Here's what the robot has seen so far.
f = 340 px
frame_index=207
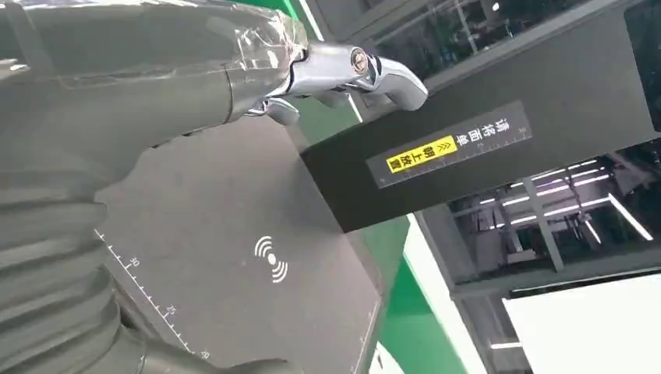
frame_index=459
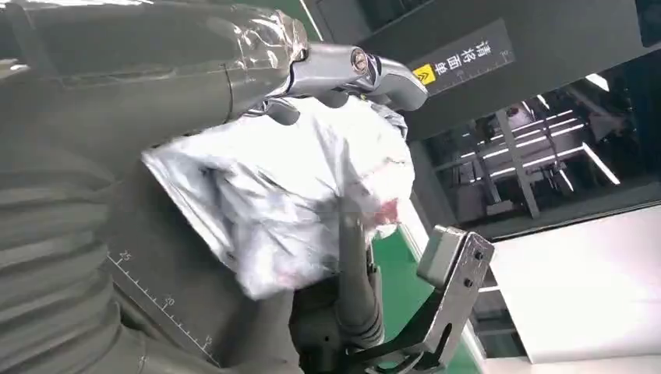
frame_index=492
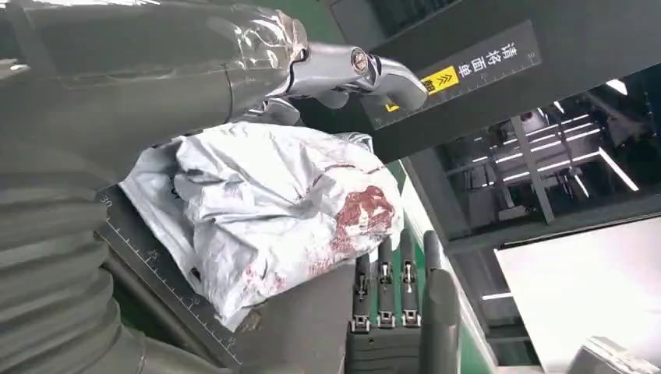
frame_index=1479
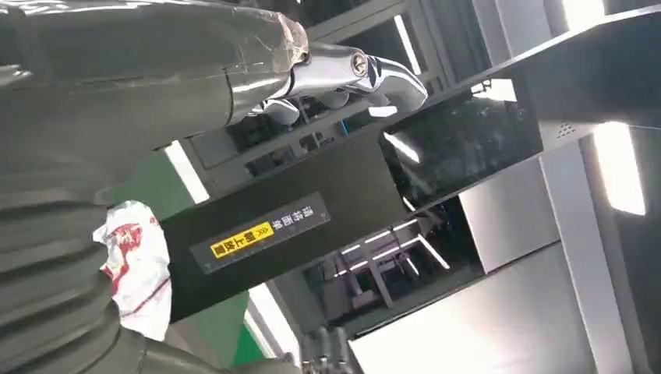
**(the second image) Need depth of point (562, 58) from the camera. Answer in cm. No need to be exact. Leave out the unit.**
34

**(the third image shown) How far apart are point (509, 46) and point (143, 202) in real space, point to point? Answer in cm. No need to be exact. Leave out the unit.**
37

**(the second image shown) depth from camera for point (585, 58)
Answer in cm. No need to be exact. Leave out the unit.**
34

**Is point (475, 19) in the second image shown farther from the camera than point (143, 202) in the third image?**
yes

